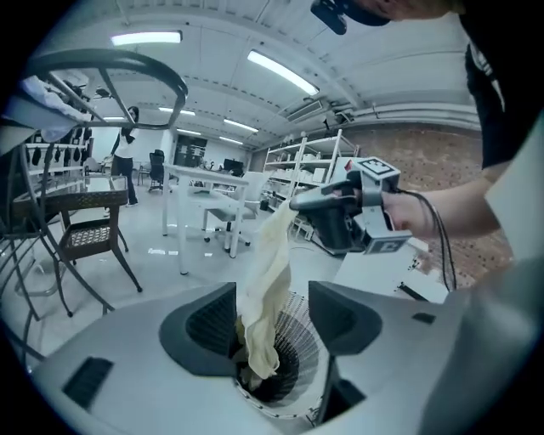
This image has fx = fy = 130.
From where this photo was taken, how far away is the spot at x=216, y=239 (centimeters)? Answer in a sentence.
The spot at x=216, y=239 lies at roughly 151 centimeters from the camera.
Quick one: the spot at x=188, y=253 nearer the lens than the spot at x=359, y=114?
yes
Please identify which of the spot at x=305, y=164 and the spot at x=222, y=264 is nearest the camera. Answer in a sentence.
Of the spot at x=222, y=264 and the spot at x=305, y=164, the one nearer the lens is the spot at x=222, y=264.
